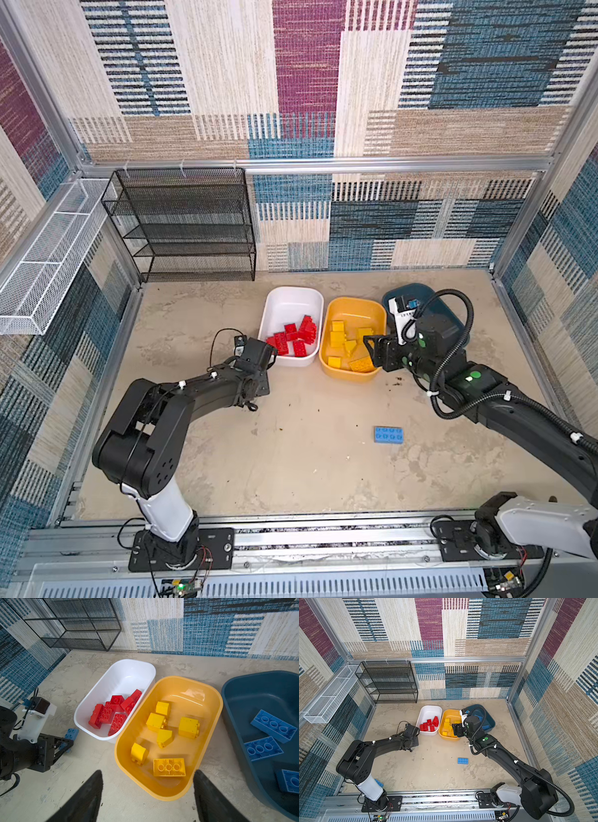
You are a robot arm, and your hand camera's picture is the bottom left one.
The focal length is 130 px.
How far does the teal tub at (281, 689) sit to either side of the jaws?
Answer:
Right 0.309 m
how far is the teal tub at (281, 689) in front of gripper along the direction its pointing
Answer:
Approx. 0.212 m
